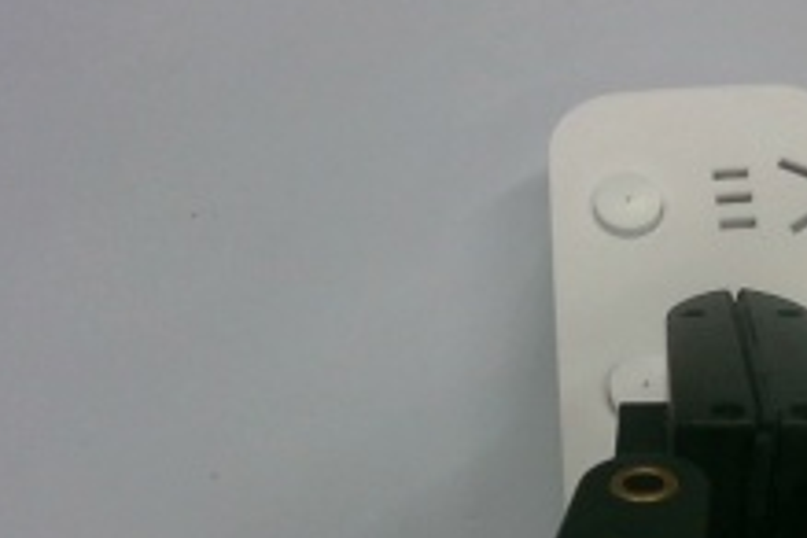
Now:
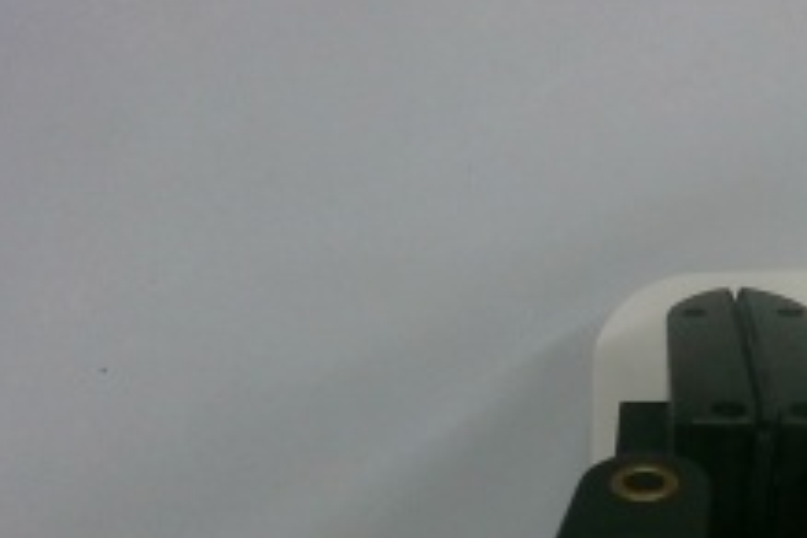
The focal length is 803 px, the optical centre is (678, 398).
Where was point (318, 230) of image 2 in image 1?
[345, 126]
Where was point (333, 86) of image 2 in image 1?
[348, 29]
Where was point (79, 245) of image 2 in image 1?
[167, 148]
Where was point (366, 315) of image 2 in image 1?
[385, 178]
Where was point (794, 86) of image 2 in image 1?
[696, 6]
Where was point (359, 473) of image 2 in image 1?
[388, 280]
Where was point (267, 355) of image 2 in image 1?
[314, 209]
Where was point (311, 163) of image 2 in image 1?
[336, 82]
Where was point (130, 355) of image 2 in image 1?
[213, 217]
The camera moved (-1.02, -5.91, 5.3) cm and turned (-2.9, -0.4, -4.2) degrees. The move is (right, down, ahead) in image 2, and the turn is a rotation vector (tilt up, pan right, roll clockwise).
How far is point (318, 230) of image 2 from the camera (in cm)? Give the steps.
In image 1: (345, 126)
Lens distortion: small
Corrected for the turn = (345, 126) rotated by (2.9, 0.4, 4.2) degrees = (368, 57)
Parallax in y = 57 - 230 = -173 px
Pixels from centre = 57 - 398 = -341 px
Depth = (focal length * move down - pixels from centre * move ahead) / parallax = (803 * (-5.91) - (-341) * 5.3) / (-173) = (-4745.73 - (-1807.3)) / (-173) = -2938.43 / (-173) = 17.0 cm
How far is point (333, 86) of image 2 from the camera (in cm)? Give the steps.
In image 1: (348, 29)
Lens distortion: small
Corrected for the turn = (348, 29) rotated by (2.9, 0.4, 4.2) degrees = (376, -44)
Parallax in y = -44 - 86 = -130 px
Pixels from centre = -44 - 398 = -442 px
Depth = (focal length * move down - pixels from centre * move ahead) / parallax = (803 * (-5.91) - (-442) * 5.3) / (-130) = (-4745.73 - (-2342.6)) / (-130) = -2403.13 / (-130) = 18.5 cm
